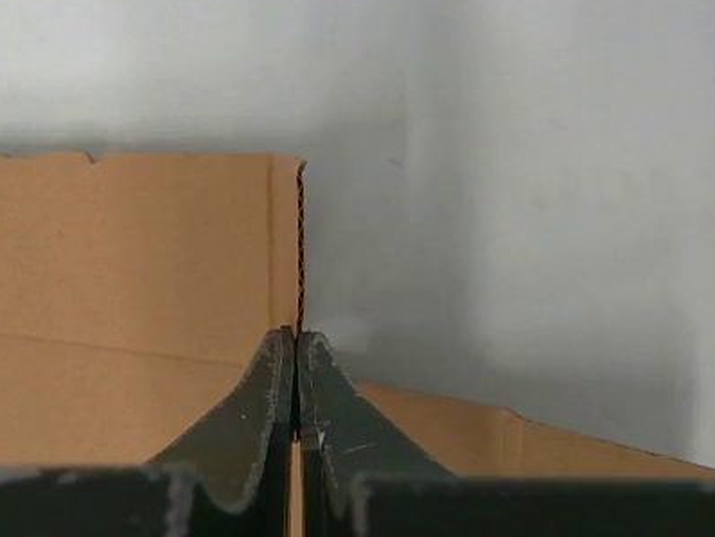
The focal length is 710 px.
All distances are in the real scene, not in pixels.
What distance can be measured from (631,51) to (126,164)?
0.137 m

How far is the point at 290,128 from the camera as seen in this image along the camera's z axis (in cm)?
20.0

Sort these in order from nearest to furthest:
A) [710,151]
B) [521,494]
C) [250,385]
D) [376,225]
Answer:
[521,494], [250,385], [710,151], [376,225]

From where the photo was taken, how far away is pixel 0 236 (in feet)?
0.685

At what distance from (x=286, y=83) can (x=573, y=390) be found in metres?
0.114

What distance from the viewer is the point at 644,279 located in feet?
0.590

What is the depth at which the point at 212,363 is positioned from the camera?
0.200 meters

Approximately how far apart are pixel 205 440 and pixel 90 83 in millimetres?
166

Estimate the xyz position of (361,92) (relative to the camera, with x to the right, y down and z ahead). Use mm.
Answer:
(1, -48, 194)

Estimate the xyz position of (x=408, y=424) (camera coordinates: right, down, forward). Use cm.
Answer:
(1.3, 4.0, 18.1)

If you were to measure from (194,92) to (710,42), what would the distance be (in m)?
0.137

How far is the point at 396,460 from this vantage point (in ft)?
0.267

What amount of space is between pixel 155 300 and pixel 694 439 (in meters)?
0.147

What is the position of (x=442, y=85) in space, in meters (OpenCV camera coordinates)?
(0.022, -0.049, 0.189)

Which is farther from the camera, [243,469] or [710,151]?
[710,151]

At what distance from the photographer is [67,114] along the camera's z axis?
219 millimetres

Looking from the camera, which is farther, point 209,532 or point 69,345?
point 69,345

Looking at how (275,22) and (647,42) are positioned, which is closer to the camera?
(647,42)

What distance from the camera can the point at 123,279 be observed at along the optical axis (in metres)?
0.202

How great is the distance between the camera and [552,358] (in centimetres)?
18.6

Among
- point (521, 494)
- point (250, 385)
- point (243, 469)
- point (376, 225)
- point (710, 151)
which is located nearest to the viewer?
point (521, 494)

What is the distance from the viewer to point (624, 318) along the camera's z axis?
18.1 cm

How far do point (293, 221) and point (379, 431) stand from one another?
0.107 meters
